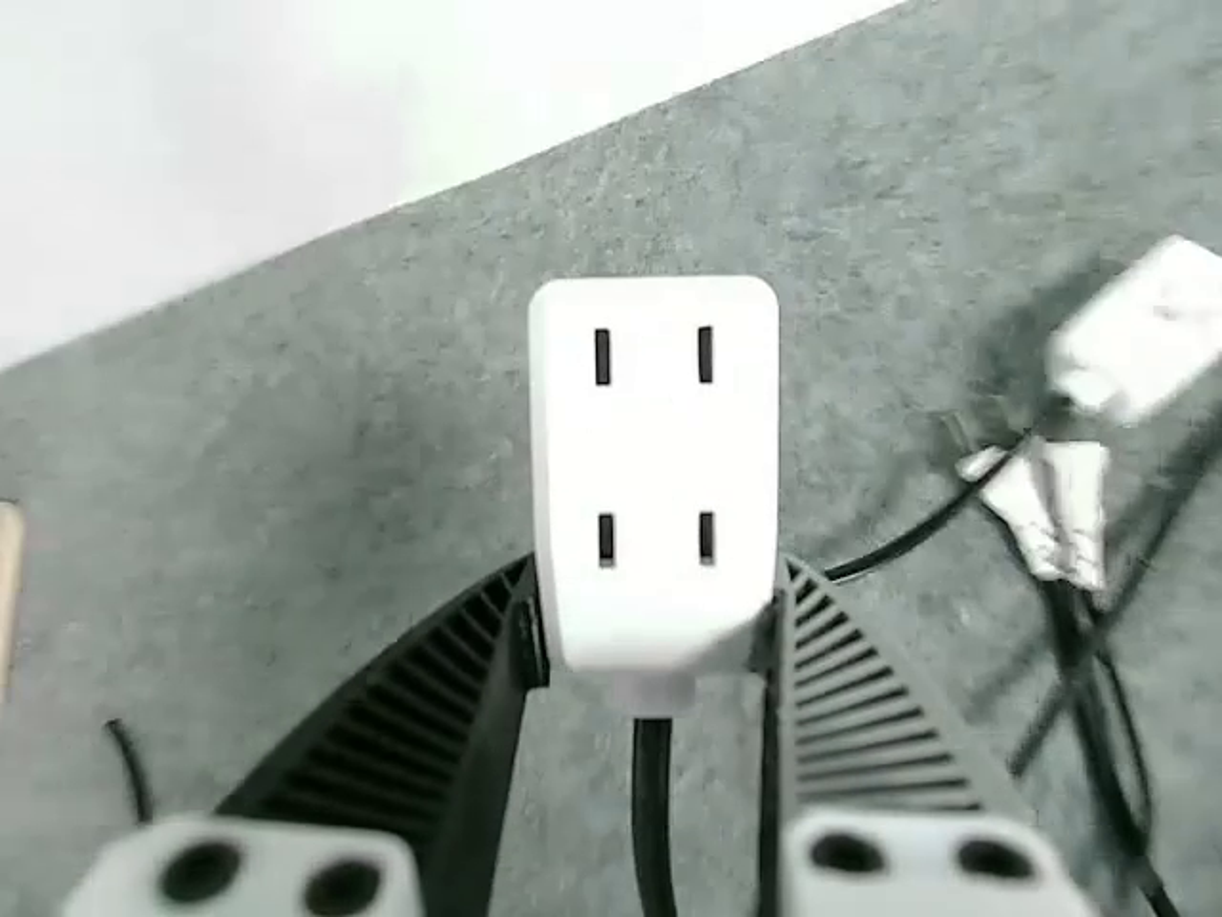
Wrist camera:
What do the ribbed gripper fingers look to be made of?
They look like black plastic or rubber.

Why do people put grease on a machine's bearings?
Grease cuts friction and wear between the moving parts.

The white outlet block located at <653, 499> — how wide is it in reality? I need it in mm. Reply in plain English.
It's about 32 mm across.

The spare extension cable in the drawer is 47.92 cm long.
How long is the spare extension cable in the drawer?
47.92 cm long

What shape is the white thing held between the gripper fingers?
It's a rectangular block with rounded corners.

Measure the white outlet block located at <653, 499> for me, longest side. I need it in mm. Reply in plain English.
53 mm, roughly.

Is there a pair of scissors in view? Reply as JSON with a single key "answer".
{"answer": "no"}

